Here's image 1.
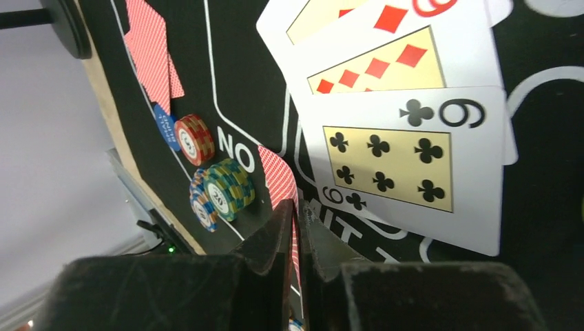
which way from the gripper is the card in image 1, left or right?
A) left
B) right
B)

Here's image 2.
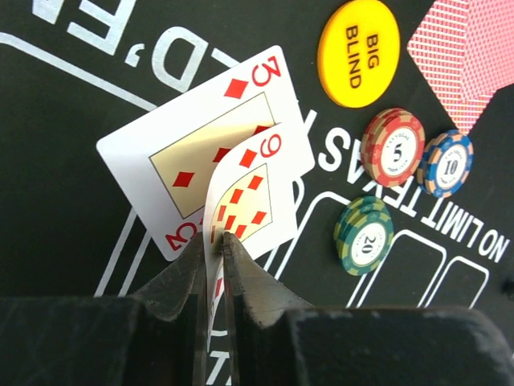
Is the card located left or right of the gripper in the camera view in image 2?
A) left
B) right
A)

